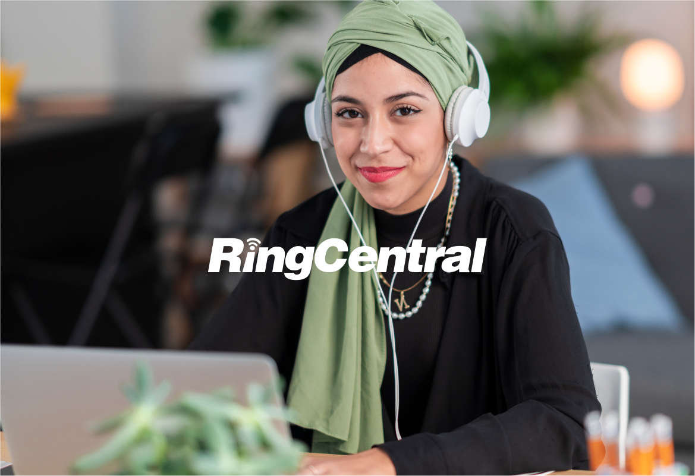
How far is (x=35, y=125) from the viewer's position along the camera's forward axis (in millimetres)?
2080

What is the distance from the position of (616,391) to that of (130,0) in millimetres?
4622

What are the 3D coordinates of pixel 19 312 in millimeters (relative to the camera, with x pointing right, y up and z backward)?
(-1076, -244, -2229)

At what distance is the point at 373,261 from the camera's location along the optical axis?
1048 mm

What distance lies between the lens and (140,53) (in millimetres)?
4855

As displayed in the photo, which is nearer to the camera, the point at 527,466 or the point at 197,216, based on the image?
the point at 527,466

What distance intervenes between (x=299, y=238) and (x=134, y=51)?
4259 millimetres

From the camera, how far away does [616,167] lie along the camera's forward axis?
233cm

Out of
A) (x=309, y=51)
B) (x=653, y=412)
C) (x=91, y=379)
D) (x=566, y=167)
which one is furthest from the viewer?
(x=309, y=51)

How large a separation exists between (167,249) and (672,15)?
2764 millimetres

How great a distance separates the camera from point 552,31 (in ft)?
10.2

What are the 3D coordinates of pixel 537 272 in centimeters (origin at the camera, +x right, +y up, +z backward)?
(26, -5, -92)

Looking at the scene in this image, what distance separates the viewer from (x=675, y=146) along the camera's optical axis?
298cm

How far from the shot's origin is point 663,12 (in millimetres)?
3428

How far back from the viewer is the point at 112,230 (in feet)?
8.63

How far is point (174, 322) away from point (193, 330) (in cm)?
34

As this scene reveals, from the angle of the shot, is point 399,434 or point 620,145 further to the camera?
point 620,145

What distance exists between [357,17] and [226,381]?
548 millimetres

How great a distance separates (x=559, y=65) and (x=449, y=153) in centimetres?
235

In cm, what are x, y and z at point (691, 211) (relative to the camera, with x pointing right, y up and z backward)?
(110, 9, -217)

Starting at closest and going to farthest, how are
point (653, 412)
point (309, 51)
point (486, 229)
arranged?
point (486, 229), point (653, 412), point (309, 51)

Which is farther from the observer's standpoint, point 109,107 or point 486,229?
point 109,107

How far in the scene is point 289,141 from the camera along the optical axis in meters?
2.97
